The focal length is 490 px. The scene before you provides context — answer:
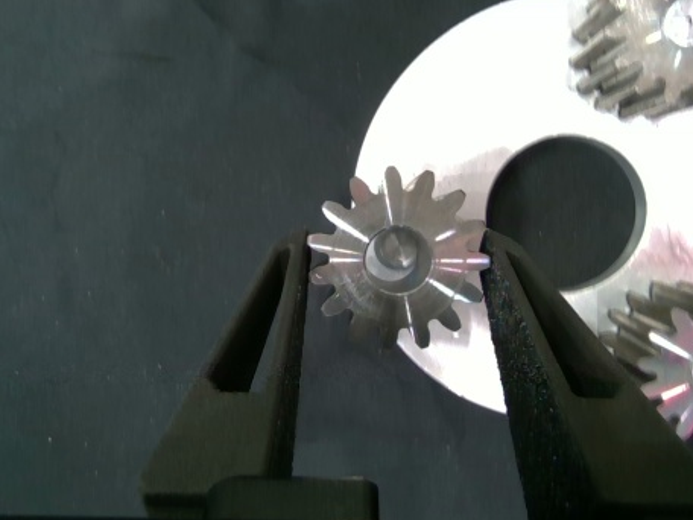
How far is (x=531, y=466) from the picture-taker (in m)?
0.090

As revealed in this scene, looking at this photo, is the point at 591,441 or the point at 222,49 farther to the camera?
the point at 222,49

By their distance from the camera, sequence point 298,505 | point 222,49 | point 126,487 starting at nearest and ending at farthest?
point 298,505, point 222,49, point 126,487

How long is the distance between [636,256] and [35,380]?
0.719 feet

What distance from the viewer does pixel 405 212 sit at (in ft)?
0.389

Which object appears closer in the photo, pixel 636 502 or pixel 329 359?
pixel 636 502

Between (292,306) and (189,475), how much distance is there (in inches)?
1.45

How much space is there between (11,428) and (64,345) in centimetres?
4.1

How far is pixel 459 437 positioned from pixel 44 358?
157mm

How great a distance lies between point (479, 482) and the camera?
0.588 ft

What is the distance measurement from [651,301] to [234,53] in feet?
0.509

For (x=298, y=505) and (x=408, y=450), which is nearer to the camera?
(x=298, y=505)

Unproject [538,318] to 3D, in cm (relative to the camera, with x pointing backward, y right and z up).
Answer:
(-9.7, 3.8, -1.2)

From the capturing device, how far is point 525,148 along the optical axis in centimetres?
16.3

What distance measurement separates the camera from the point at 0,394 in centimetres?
18.9

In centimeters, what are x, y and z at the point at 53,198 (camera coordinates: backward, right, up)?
(-17.8, -10.5, 2.2)

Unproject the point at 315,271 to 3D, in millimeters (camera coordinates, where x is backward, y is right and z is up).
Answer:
(-119, -7, -3)

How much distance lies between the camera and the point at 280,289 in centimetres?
10.2

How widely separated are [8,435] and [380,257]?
17.2 centimetres

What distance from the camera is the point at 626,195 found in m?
0.162

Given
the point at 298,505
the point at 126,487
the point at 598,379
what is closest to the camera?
the point at 298,505

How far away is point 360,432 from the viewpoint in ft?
0.593

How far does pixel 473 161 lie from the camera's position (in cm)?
15.9
